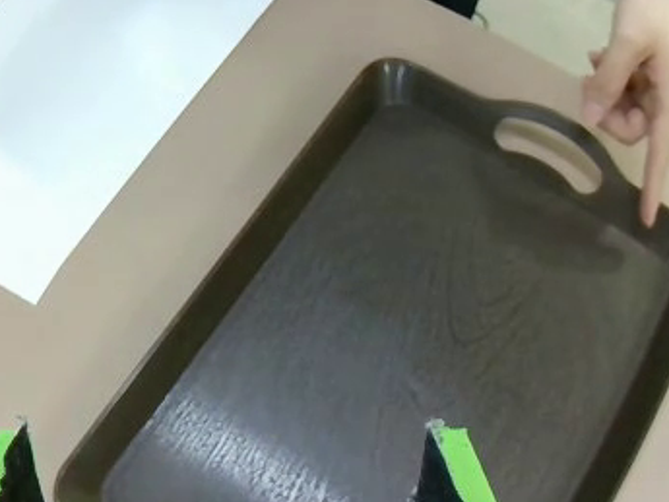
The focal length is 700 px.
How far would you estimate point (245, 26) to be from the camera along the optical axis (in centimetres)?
53.9

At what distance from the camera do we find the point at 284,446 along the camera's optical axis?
0.416m

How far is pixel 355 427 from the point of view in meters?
0.422

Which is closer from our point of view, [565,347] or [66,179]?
[565,347]

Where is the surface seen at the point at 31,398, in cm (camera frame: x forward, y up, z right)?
(42.6, -9.9, -19.8)

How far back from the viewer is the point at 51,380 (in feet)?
1.415

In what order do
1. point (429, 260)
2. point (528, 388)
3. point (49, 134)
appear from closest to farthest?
point (528, 388) < point (429, 260) < point (49, 134)

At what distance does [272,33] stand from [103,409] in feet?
1.028

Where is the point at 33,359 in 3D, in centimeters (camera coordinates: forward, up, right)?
(43.6, -7.4, -20.0)

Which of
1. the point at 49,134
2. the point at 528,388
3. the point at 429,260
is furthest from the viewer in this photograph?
the point at 49,134

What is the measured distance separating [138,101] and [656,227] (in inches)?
15.46

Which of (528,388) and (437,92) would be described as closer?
(528,388)

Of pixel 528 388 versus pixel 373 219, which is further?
pixel 373 219

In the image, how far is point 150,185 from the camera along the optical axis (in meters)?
0.485

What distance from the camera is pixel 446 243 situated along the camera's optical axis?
1.537 ft

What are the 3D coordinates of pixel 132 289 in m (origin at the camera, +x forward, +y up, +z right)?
(0.456, -0.027, -0.135)

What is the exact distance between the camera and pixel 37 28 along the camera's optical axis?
539mm

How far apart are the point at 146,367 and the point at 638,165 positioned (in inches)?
14.96

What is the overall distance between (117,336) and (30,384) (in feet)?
0.226

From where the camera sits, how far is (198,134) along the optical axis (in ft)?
1.642

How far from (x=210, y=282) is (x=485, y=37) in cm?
29.6

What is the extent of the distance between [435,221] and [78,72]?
302mm

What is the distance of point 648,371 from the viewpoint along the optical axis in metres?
0.432
